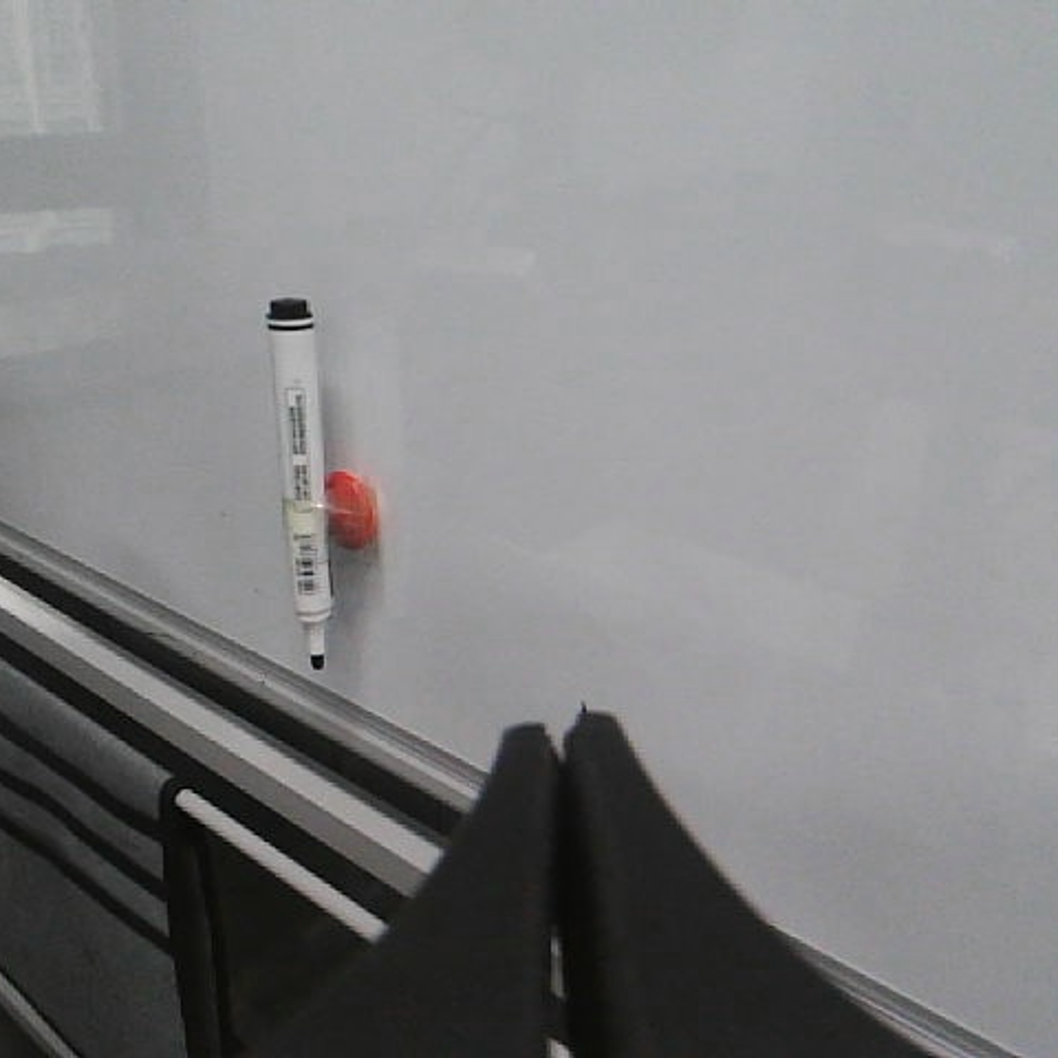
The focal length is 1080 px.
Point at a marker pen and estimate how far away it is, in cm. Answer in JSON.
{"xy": [289, 318], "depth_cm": 35.5}
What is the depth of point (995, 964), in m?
0.276
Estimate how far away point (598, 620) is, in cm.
33.3
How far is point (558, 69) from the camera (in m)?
0.291
